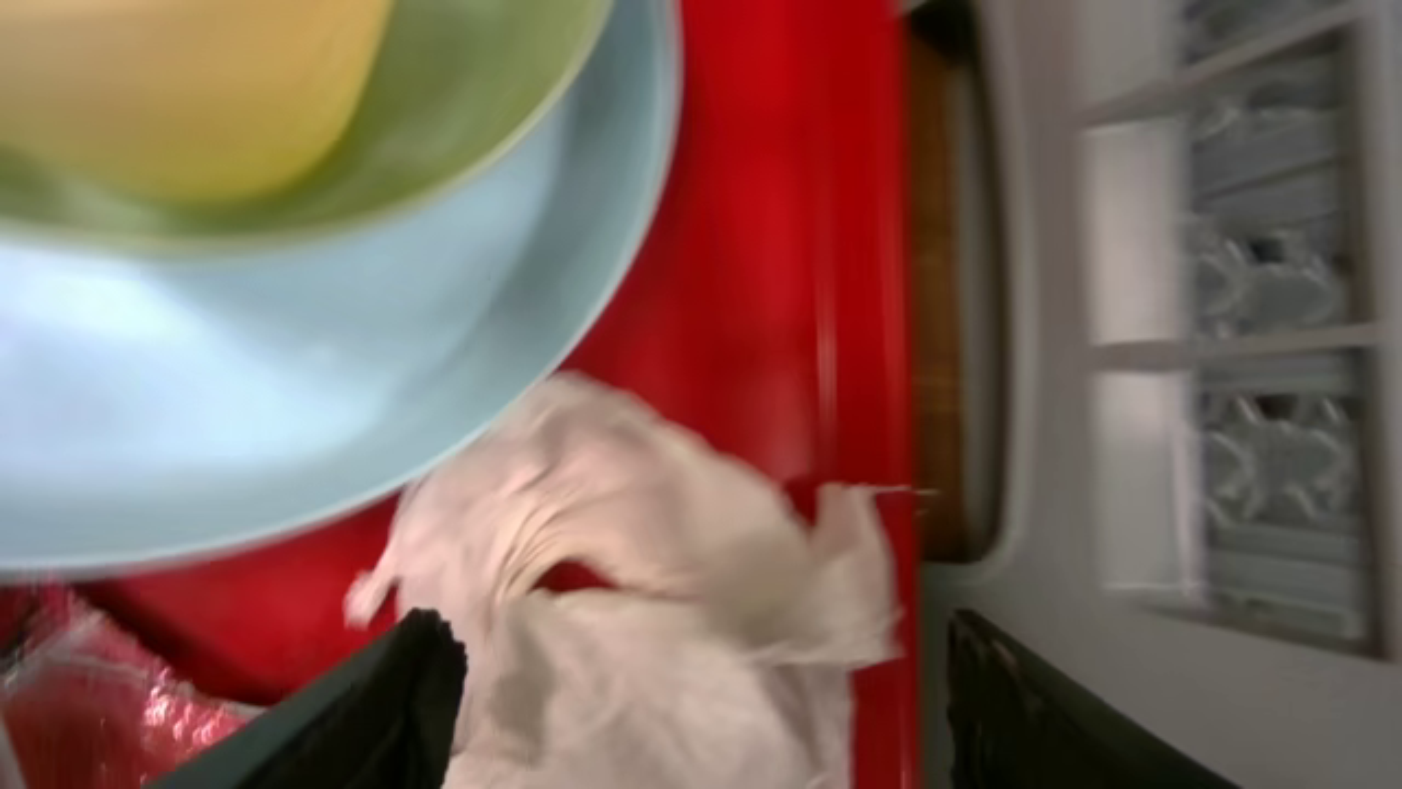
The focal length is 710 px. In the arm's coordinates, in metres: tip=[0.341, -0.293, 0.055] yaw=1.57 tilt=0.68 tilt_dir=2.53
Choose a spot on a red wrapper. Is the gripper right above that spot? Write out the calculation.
Red wrapper: pixel (79, 706)
Going straight down, the gripper lands at: (611, 599)
Gap right in the image: about -0.081 m
Gap up in the image: about -0.014 m
Image right, in the arm's axes = (cos(yaw), sin(yaw)) = (cos(1.57), sin(1.57)) = (0.001, 1.000)
Image up, in the arm's axes = (-sin(yaw), cos(yaw)) = (-1.000, 0.001)
Move = gap right * image right + gap up * image up = -0.081 * (0.001, 1.000) + (-0.014) * (-1.000, 0.001) = (0.014, -0.081) m
Target = tip + move = (0.341, -0.293) + (0.014, -0.081) = (0.355, -0.374) m
Distance to move = sqrt(0.014^2 + (-0.081)^2) = 0.082 m
Lined up (within 0.02 m)? 0.082 >= 0.02, so no
